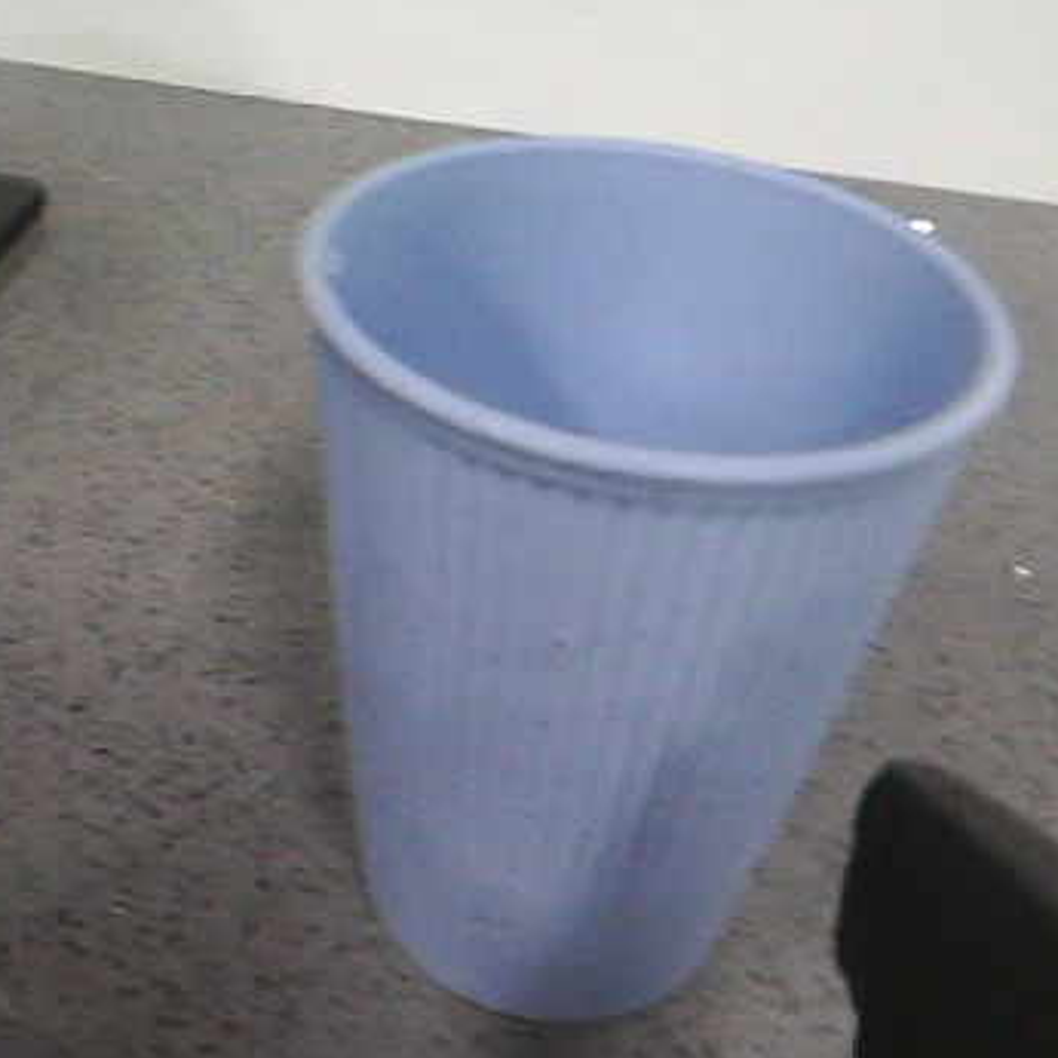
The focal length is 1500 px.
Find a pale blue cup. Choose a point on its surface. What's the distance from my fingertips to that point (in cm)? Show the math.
Where the fingertips would meet: pixel (324, 875), depth ≈ 11.7 cm
Pale blue cup: pixel (642, 562), depth ≈ 15.3 cm
Ahead = object depth - fingertip depth = 15.3 - 11.7 = 3.6 cm
Right of the fingertips ≈ 3.3 cm
Down from the fingertips ≈ -2.2 cm
Distance = √(ahead² + right² + down²) = √(3.6² + 3.3² + (-2.2)²) = 5.4 cm
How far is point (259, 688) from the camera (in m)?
0.27
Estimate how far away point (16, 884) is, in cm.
23.0
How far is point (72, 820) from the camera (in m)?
0.24
